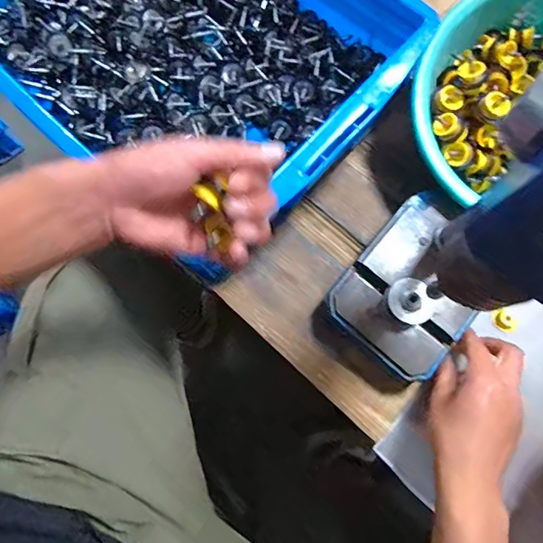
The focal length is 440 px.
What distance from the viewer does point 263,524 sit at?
2.925 feet

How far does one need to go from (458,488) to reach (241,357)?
604 mm

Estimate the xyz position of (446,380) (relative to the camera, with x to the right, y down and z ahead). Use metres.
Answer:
(0.163, 0.099, 0.415)

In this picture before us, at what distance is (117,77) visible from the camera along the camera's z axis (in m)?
0.496

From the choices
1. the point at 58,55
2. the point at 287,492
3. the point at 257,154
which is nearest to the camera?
the point at 257,154

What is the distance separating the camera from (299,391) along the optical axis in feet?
3.091

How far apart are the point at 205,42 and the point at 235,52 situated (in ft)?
0.127

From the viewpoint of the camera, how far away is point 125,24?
0.493 metres

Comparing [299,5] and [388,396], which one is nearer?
[388,396]

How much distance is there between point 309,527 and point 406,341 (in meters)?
0.618

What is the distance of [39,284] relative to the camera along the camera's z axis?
0.517m

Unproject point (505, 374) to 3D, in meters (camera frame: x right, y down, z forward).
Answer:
(0.211, 0.090, 0.400)

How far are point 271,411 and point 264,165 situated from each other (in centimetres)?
74.4

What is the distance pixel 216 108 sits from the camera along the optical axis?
0.498m

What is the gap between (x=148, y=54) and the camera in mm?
502

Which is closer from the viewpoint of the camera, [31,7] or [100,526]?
[100,526]

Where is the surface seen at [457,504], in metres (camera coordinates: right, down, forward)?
(0.143, 0.176, 0.354)

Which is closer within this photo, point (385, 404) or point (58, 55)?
point (385, 404)

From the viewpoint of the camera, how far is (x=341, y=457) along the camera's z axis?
0.913 m

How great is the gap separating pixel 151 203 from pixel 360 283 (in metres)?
0.230

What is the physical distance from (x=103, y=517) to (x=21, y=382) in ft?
0.535

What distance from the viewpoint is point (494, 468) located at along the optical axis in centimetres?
36.8

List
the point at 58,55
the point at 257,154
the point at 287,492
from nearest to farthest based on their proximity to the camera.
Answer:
the point at 257,154
the point at 58,55
the point at 287,492
